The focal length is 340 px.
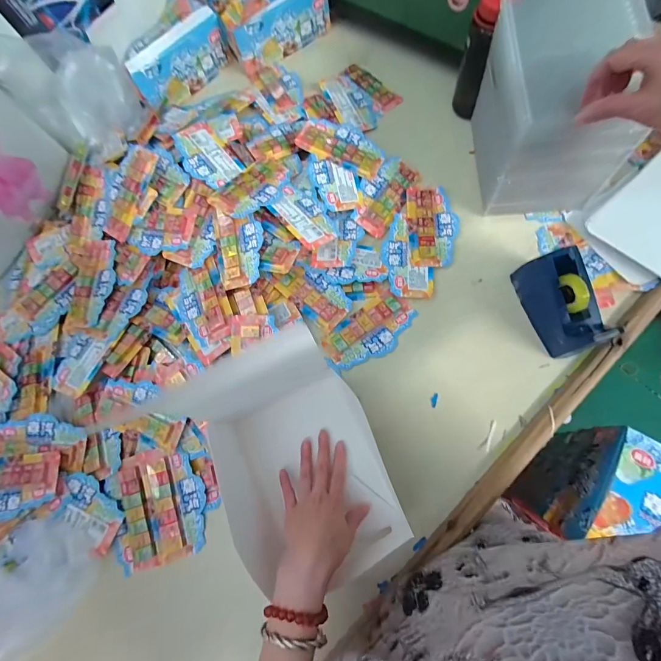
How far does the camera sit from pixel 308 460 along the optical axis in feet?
1.50

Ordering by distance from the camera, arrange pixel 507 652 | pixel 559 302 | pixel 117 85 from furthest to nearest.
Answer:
pixel 117 85 → pixel 559 302 → pixel 507 652

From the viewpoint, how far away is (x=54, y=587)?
443 millimetres

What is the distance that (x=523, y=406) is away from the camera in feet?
1.52

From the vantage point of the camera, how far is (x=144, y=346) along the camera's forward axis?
53.0cm

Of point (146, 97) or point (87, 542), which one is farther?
point (146, 97)

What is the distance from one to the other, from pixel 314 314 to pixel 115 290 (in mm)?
318

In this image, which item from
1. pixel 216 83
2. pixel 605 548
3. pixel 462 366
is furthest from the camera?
pixel 216 83

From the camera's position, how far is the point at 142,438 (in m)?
0.48

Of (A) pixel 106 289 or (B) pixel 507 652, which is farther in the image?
(A) pixel 106 289

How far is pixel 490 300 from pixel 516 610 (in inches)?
15.24

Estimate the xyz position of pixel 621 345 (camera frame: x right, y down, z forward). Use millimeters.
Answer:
(391, 20, 458)

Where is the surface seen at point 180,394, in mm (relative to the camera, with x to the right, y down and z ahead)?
(-210, 90, 476)

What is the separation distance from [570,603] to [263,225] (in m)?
0.53

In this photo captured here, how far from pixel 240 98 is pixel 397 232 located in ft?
1.37

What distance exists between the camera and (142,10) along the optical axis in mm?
665

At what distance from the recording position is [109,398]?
499 mm

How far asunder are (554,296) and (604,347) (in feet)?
0.36

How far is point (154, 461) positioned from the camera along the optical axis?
1.532 feet

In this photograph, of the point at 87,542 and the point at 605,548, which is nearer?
the point at 605,548

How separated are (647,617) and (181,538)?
1.551 feet

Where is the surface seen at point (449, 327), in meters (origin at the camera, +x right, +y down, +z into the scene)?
(0.179, -0.004, 0.512)

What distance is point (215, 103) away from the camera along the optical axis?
642 millimetres
